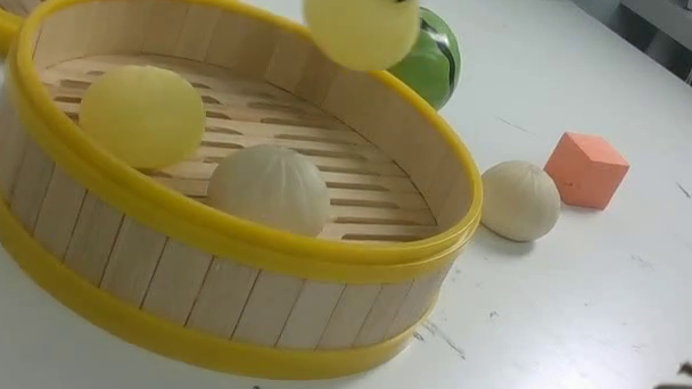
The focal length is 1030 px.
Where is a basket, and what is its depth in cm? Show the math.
Pixel: (255, 300)
Opposite edges: (1, 95), (443, 279)
Apparent span = √((443 − 1)² + (279 − 95)²) = 479 px
Real span ≈ 20.0 cm
Depth = focal length × real span ÷ apparent span = 1030 × 20.0 ÷ 479 = 43.0 cm
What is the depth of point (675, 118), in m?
0.93
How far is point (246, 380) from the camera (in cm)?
41.4
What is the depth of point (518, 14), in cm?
100.6
